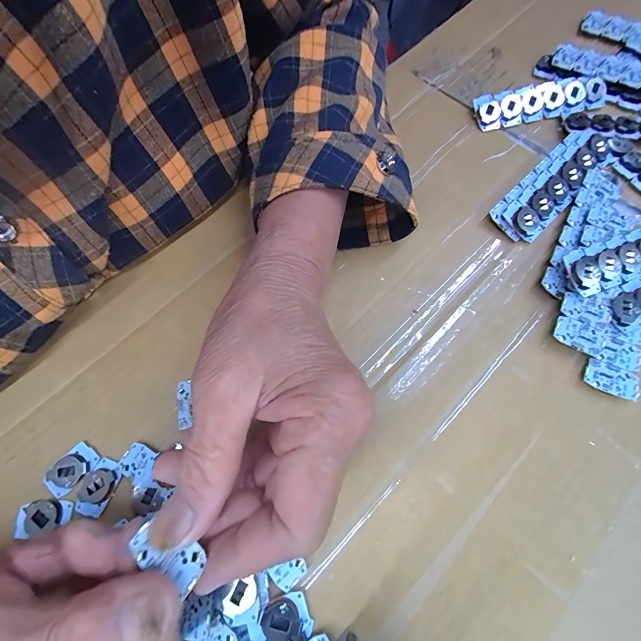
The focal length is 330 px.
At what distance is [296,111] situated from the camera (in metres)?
0.201

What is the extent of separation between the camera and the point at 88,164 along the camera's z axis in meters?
0.169

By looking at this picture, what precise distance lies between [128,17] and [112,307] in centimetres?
16.2

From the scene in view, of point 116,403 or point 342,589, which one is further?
point 116,403

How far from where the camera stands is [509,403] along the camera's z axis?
20.6cm

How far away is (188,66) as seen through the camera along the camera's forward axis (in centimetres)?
19.4

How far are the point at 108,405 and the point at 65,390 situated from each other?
32 mm

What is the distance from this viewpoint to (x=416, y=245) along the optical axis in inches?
9.57

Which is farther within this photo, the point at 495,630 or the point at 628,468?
the point at 628,468

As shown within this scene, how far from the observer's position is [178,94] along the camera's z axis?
0.200m

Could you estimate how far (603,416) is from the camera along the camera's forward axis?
0.200 meters

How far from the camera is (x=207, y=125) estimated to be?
0.716ft

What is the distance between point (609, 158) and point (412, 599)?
328 mm

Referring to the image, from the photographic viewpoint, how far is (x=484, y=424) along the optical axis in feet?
0.668

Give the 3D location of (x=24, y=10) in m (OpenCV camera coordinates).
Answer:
(-0.117, -0.123, 0.133)

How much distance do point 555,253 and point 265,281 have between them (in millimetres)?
202

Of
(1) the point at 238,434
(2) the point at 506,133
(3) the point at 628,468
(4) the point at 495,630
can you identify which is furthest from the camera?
(2) the point at 506,133

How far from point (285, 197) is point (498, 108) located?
216mm

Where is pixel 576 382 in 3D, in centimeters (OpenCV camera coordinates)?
(15.9, 3.8, 20.8)

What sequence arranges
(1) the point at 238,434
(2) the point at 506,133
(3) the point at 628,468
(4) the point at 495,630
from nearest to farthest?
(1) the point at 238,434
(4) the point at 495,630
(3) the point at 628,468
(2) the point at 506,133

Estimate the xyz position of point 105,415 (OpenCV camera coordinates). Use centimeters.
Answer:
(-13.5, 6.0, 20.9)

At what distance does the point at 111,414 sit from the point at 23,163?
5.66 inches

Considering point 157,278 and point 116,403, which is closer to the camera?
point 116,403
